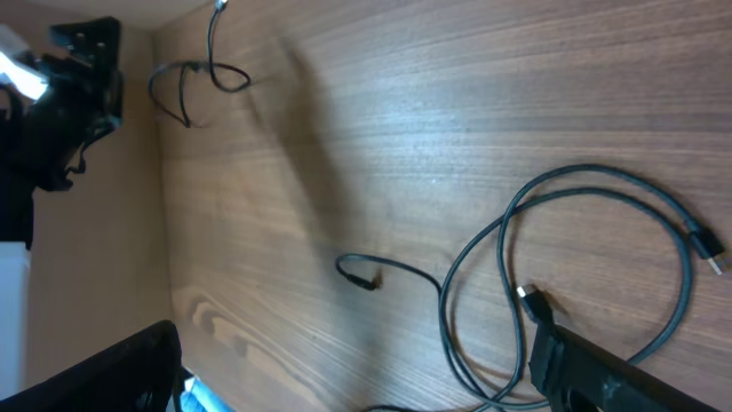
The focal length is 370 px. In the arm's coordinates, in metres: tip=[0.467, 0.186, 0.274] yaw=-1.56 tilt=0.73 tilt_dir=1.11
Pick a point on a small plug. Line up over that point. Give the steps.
Small plug: pixel (707, 245)
Spot straight below the gripper: (572, 214)
Offset right in the image ≈ 0.086 m
Offset up in the image ≈ -0.012 m
Image right, in the arm's axes = (cos(yaw), sin(yaw)) = (cos(-1.56), sin(-1.56)) = (0.011, -1.000)
Image up, in the arm's axes = (-sin(yaw), cos(yaw)) = (1.000, 0.011)
Move = offset right · image right + offset up · image up = 0.086 · (0.011, -1.000) + (-0.012) · (1.000, 0.011) = (-0.011, -0.086) m
Target = tip + move = (0.467, 0.186) + (-0.011, -0.086) = (0.456, 0.100) m
Distance to move = √((-0.011)² + (-0.086)²) = 0.087 m
Lined up before the move (within 0.02 m)? 0.087 ≥ 0.02, so no
